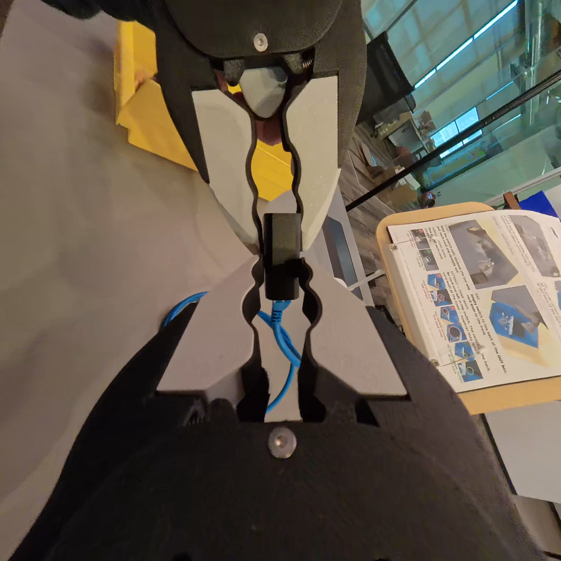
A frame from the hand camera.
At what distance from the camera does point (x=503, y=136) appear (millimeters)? About 4247 mm from the camera.
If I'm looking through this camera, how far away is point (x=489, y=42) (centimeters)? Its depth is about 443.6 cm.
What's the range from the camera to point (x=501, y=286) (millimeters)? About 392 mm from the camera.
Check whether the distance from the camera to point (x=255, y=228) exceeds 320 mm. no
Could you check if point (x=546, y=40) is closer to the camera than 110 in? no
